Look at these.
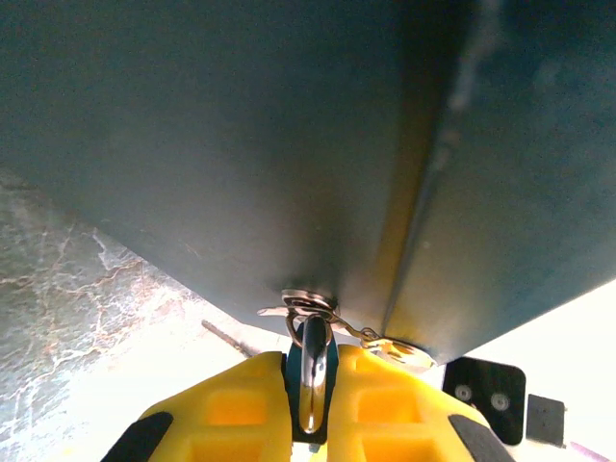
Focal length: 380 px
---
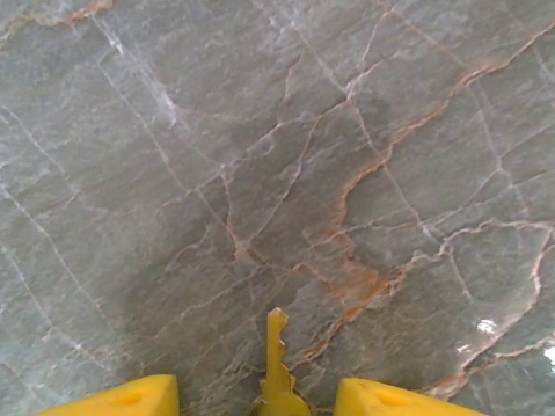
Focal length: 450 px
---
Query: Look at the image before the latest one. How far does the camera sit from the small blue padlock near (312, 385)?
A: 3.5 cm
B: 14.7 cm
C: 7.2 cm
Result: C
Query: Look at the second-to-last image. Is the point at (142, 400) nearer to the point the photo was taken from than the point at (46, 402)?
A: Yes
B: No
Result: B
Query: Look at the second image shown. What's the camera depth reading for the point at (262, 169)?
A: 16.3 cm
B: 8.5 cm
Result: B
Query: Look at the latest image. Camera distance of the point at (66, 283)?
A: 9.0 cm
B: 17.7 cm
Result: A
